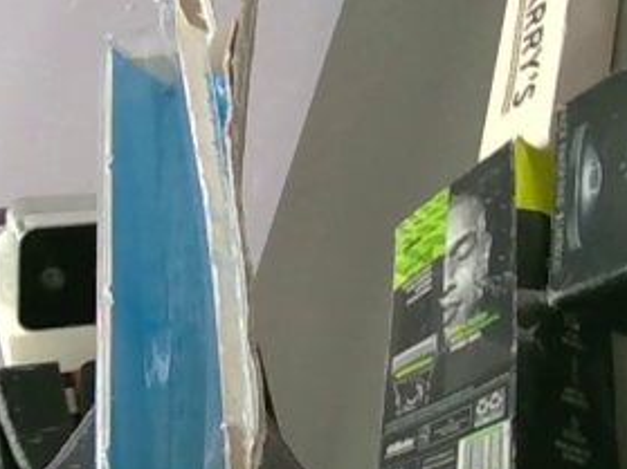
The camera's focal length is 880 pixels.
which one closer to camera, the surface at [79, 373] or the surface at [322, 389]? The surface at [79, 373]
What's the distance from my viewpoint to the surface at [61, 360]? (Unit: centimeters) 29.3 cm
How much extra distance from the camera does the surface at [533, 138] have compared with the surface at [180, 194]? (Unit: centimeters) 34.9 cm
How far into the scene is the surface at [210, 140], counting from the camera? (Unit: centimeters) 10.9 cm
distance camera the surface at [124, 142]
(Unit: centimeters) 11.0 cm
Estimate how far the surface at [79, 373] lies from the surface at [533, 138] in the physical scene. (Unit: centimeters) 27.0 cm
